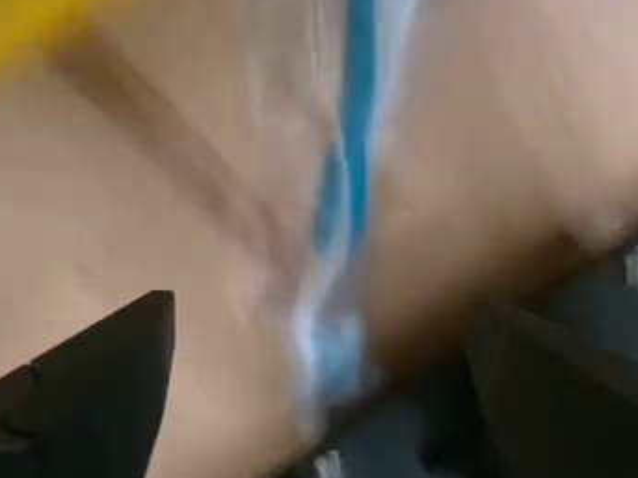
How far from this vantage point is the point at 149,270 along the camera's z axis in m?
0.16

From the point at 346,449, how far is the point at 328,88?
10.7cm

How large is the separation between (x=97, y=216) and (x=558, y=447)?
0.12 metres

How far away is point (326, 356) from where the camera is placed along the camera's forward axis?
193 mm

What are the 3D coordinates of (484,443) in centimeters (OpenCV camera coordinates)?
(4.5, 5.6, 17.3)

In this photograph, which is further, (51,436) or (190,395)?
(190,395)

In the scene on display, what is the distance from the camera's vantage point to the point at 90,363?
74 millimetres

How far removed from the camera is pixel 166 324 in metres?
0.10

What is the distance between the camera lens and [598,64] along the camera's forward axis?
0.16 m

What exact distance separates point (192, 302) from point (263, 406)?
4.9 centimetres

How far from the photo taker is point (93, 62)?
0.13 m

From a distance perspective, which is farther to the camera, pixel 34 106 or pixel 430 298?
pixel 430 298

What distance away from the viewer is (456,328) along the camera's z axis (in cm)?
20.0

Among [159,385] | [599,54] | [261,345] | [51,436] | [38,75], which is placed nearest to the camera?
[51,436]

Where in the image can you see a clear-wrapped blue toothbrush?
(348, 153)

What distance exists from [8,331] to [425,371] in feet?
0.39

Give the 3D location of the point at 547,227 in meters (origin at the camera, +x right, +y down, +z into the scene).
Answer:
(0.069, -0.004, 0.188)

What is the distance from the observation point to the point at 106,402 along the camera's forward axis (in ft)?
0.24
